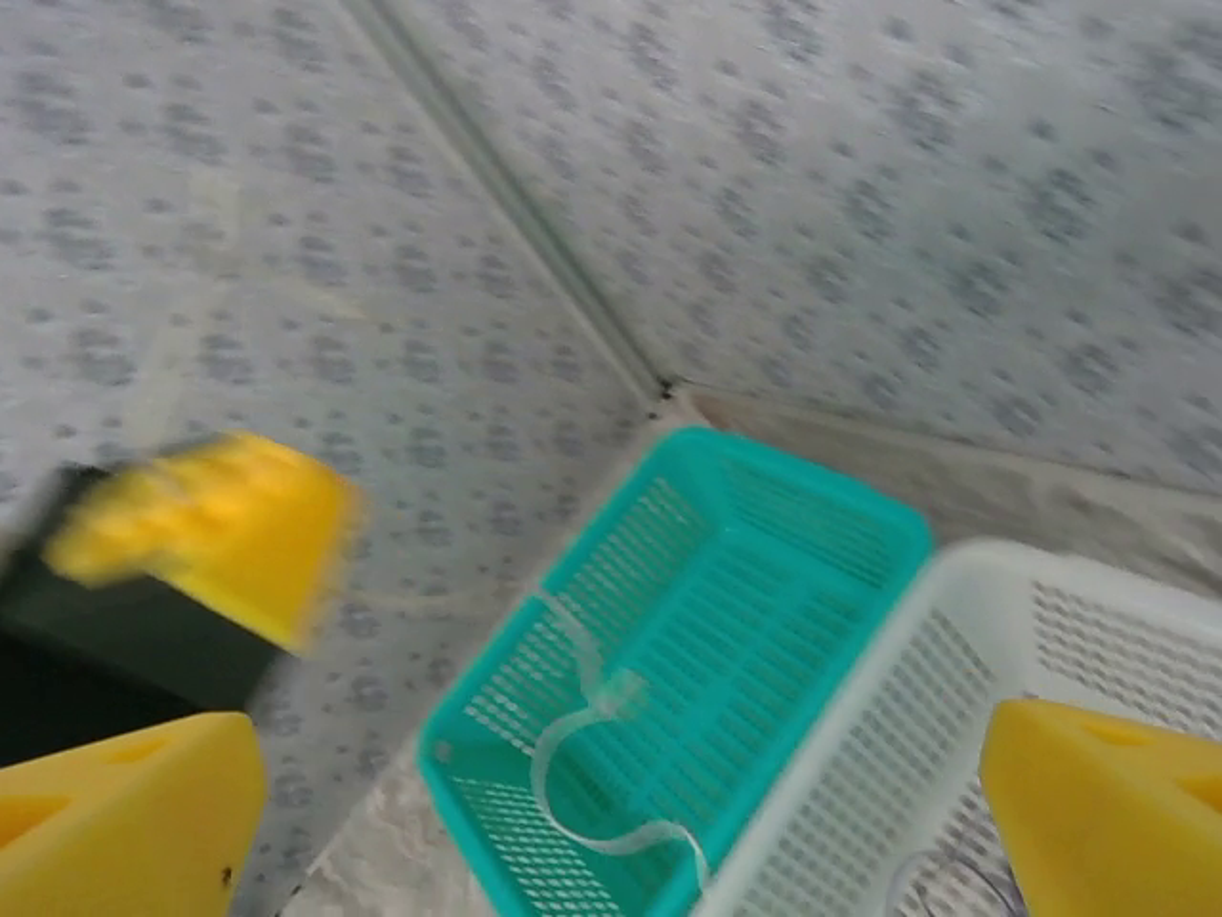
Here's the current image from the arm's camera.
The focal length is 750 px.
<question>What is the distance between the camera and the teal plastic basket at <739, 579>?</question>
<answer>634mm</answer>
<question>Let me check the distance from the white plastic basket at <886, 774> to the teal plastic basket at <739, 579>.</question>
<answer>224mm</answer>
